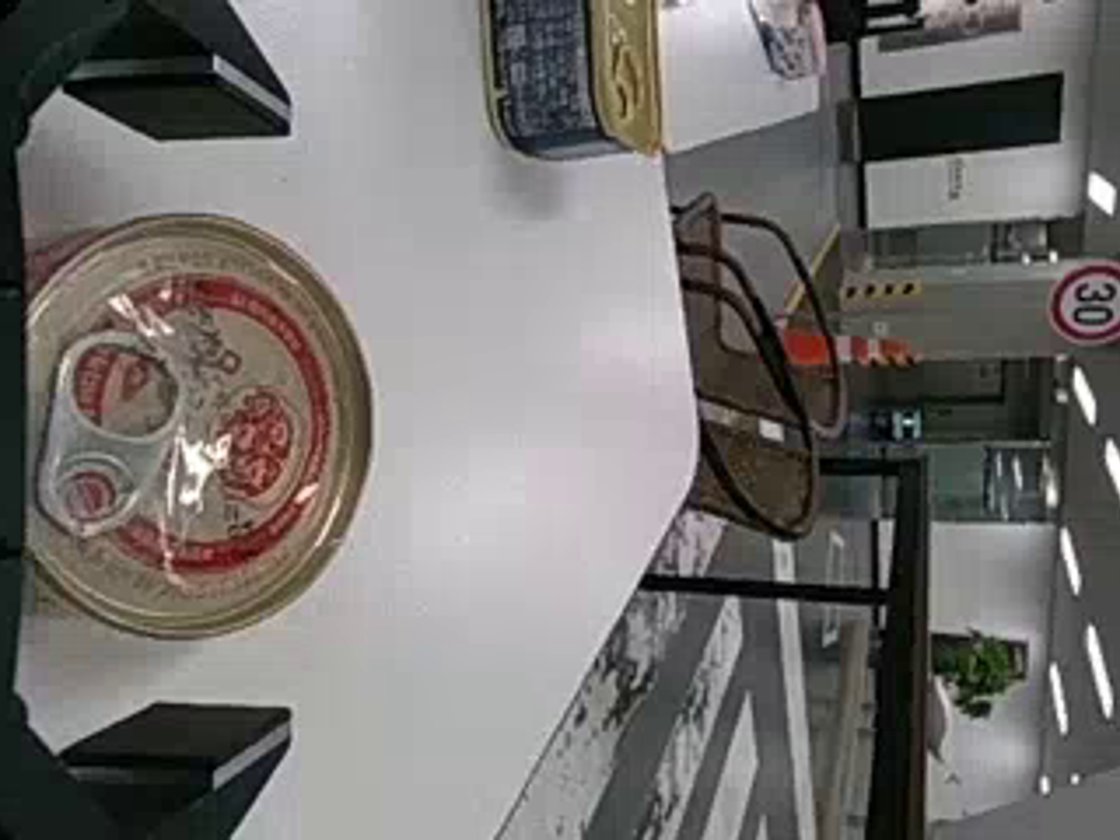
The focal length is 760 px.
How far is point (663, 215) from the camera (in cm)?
45.9
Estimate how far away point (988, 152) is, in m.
7.828
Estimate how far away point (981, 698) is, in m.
7.622
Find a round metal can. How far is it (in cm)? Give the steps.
Location: (201, 393)
Endpoints: (199, 218), (199, 635)
Size in pixels = 635 - 218 = 417 px
Physical size ≈ 7.5 cm
Distance from the camera = focal length * physical size / size in pixels = 760 * 7.5 / 417 = 13.7 cm
